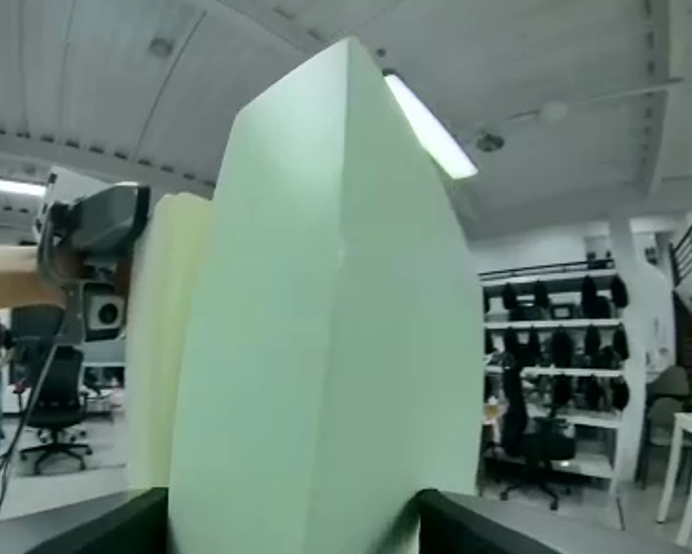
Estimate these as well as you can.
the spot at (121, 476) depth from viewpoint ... 145 centimetres.
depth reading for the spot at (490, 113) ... 215 centimetres.
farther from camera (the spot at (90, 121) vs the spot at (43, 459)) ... The spot at (90, 121).
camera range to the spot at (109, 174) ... 222 centimetres.
